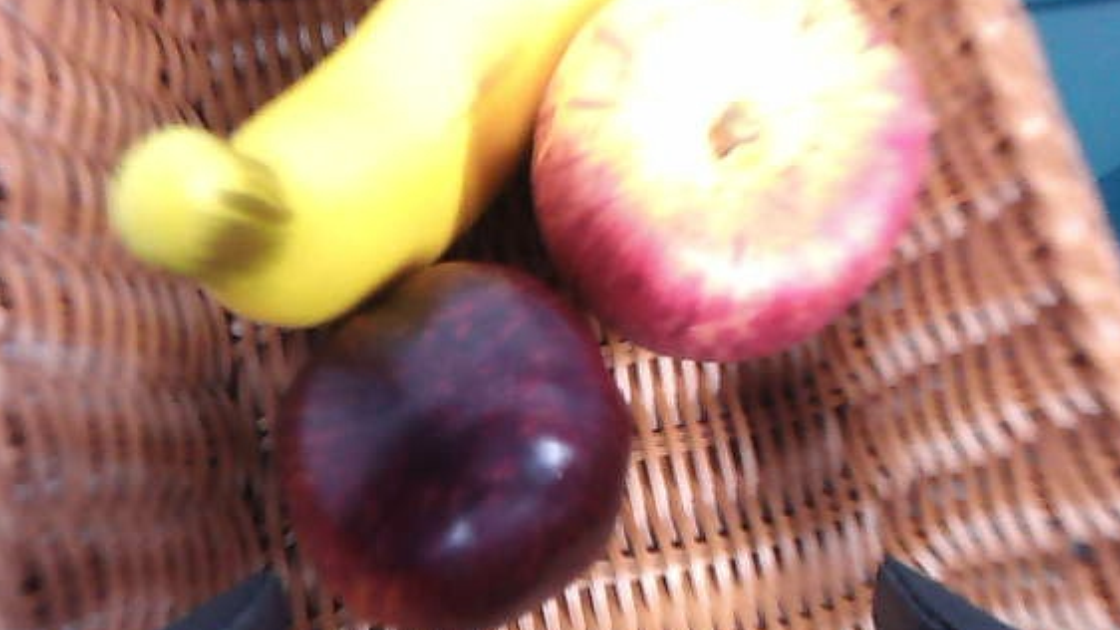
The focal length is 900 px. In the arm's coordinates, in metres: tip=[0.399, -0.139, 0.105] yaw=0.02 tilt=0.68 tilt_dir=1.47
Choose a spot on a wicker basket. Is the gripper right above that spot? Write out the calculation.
Wicker basket: at (788, 555)
Spot straight below the gripper: (555, 619)
Error right in the image ≈ 0.051 m
Error up in the image ≈ 0.013 m
Image right, in the arm's axes = (cos(yaw), sin(yaw)) = (cos(0.02), sin(0.02)) = (1.000, 0.020)
Image up, in the arm's axes = (-sin(yaw), cos(yaw)) = (-0.020, 1.000)
Move = error right · image right + error up · image up = 0.051 · (1.000, 0.020) + 0.013 · (-0.020, 1.000) = (0.051, 0.014) m
Goal = tip + move = (0.399, -0.139) + (0.051, 0.014) = (0.450, -0.125) m
Length of the move = √(0.051² + 0.014²) = 0.053 m
Lined up (within 0.02 m)? 0.053 ≥ 0.02, so no
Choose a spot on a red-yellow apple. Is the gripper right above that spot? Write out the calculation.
Red-yellow apple: at (728, 142)
Spot straight below the gripper: (555, 619)
Error right in the image ≈ 0.023 m
Error up in the image ≈ 0.072 m
Image right, in the arm's axes = (cos(yaw), sin(yaw)) = (cos(0.02), sin(0.02)) = (1.000, 0.020)
Image up, in the arm's axes = (-sin(yaw), cos(yaw)) = (-0.020, 1.000)
Move = error right · image right + error up · image up = 0.023 · (1.000, 0.020) + 0.072 · (-0.020, 1.000) = (0.022, 0.072) m
Goal = tip + move = (0.399, -0.139) + (0.022, 0.072) = (0.421, -0.067) m
Length of the move = √(0.022² + 0.072²) = 0.075 m
Lined up (within 0.02 m)? 0.075 ≥ 0.02, so no
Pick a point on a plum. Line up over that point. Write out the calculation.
Plum: at (453, 443)
Spot straight below the gripper: (555, 619)
Error right in the image ≈ -0.019 m
Error up in the image ≈ 0.021 m
Image right, in the arm's axes = (cos(yaw), sin(yaw)) = (cos(0.02), sin(0.02)) = (1.000, 0.020)
Image up, in the arm's axes = (-sin(yaw), cos(yaw)) = (-0.020, 1.000)
Move = error right · image right + error up · image up = -0.019 · (1.000, 0.020) + 0.021 · (-0.020, 1.000) = (-0.019, 0.021) m
Goal = tip + move = (0.399, -0.139) + (-0.019, 0.021) = (0.380, -0.118) m
Length of the move = √((-0.019)² + 0.021²) = 0.028 m
Lined up already (within 0.02 m)? 0.028 ≥ 0.02, so no
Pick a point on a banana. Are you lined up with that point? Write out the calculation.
Banana: at (379, 122)
Spot straight below the gripper: (555, 619)
Error right in the image ≈ -0.033 m
Error up in the image ≈ 0.076 m
Image right, in the arm's axes = (cos(yaw), sin(yaw)) = (cos(0.02), sin(0.02)) = (1.000, 0.020)
Image up, in the arm's axes = (-sin(yaw), cos(yaw)) = (-0.020, 1.000)
Move = error right · image right + error up · image up = -0.033 · (1.000, 0.020) + 0.076 · (-0.020, 1.000) = (-0.035, 0.075) m
Goal = tip + move = (0.399, -0.139) + (-0.035, 0.075) = (0.364, -0.064) m
Length of the move = √((-0.035)² + 0.075²) = 0.083 m
Lined up (within 0.02 m)? 0.083 ≥ 0.02, so no
